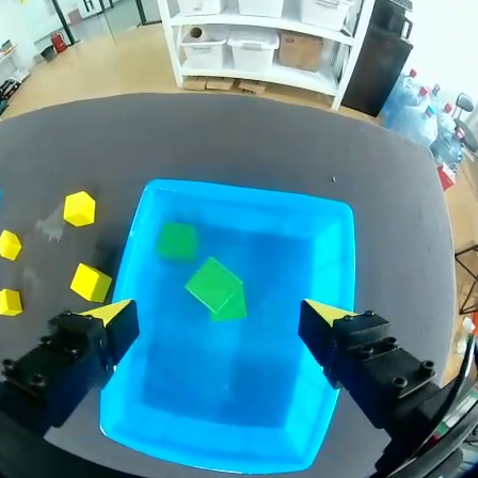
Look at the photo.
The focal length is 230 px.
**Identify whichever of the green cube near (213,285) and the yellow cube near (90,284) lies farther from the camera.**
The yellow cube

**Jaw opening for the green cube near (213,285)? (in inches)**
1.1 inches

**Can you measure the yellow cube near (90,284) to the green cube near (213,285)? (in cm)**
13.4 centimeters

